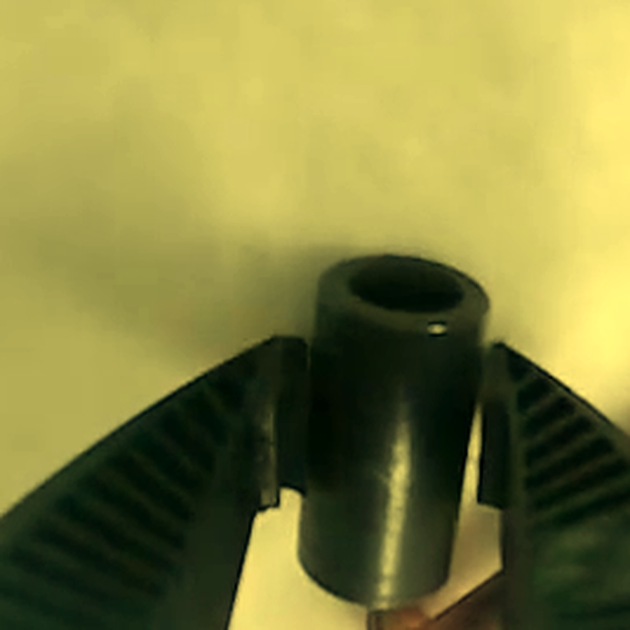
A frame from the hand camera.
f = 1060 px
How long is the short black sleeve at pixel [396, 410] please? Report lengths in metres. about 0.037 m
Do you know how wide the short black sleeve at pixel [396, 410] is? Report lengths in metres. about 0.017 m
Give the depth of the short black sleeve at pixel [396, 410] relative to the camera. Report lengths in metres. about 0.105 m
